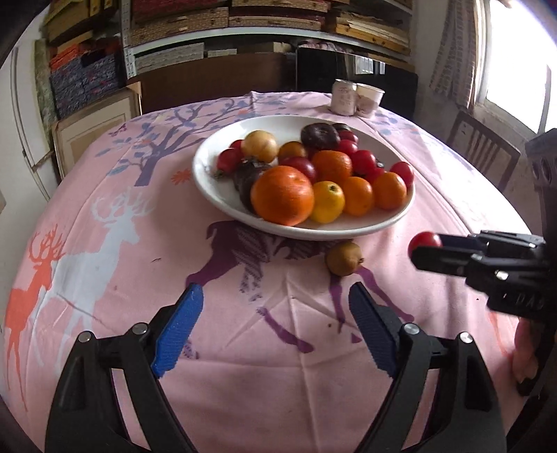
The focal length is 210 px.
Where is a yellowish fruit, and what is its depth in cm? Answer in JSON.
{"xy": [327, 194], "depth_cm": 16.7}
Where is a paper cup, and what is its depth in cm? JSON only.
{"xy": [370, 96], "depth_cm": 42.1}
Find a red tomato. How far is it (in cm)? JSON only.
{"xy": [403, 169], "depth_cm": 19.1}
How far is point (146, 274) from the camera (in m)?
0.156
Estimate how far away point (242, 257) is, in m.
0.173
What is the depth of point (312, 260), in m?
0.172
